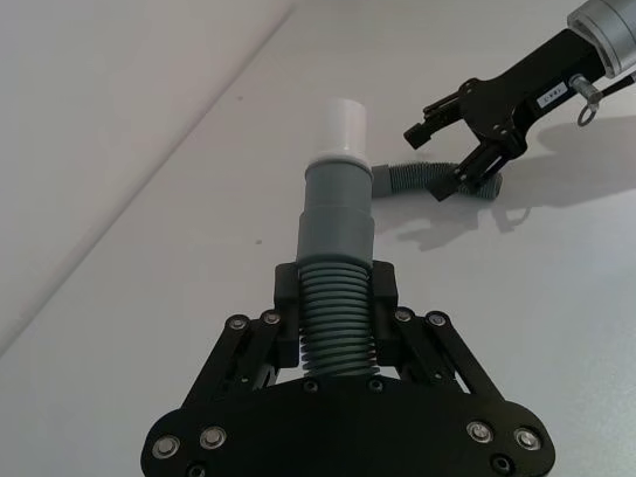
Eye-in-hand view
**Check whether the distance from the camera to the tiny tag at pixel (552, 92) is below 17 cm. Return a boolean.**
False

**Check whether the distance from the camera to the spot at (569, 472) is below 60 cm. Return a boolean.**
True

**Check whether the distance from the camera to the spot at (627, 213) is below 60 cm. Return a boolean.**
True

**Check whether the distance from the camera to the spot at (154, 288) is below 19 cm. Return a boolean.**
False

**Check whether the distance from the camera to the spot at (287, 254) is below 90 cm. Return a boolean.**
True

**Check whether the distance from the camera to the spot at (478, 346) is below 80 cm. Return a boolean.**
True

